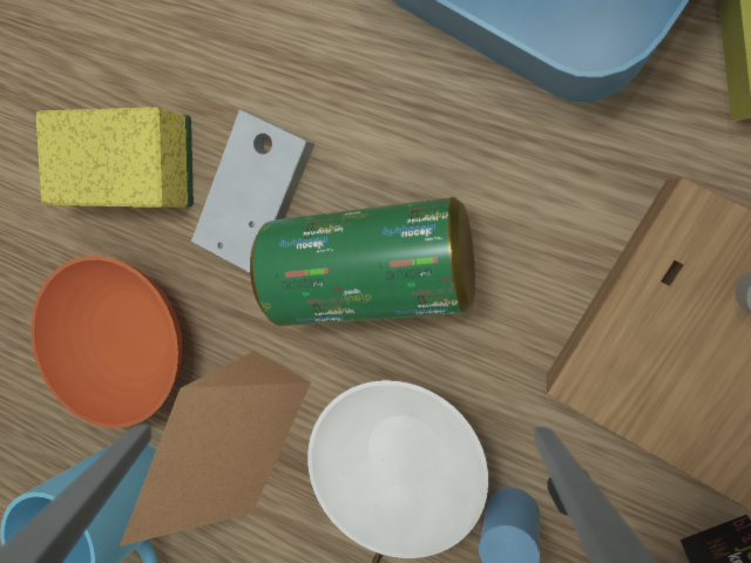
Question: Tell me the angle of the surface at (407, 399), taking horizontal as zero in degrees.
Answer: 42 degrees

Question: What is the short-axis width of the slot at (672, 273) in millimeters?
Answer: 5 millimetres

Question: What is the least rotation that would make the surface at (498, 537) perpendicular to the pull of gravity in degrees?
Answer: 0 degrees

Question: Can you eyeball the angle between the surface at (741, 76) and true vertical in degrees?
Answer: 0 degrees

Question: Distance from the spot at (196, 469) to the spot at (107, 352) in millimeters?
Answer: 135 millimetres

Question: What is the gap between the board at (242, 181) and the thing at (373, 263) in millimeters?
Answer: 8 millimetres

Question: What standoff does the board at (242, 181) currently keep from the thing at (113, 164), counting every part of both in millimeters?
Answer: 16 millimetres

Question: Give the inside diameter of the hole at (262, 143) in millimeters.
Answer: 14 millimetres

